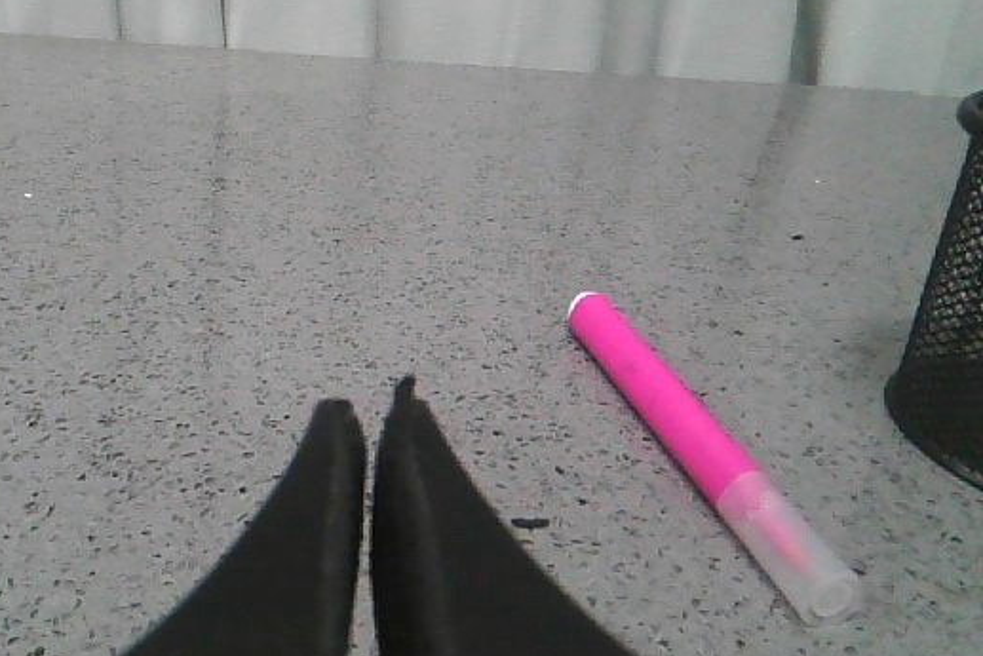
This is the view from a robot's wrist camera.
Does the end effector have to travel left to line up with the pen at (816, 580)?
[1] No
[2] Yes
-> 1
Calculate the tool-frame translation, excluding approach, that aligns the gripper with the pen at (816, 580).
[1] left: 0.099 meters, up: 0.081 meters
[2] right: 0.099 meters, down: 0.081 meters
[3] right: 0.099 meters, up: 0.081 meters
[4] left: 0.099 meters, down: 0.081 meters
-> 2
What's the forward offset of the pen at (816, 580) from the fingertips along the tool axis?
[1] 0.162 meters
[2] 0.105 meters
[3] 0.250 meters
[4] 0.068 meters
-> 4
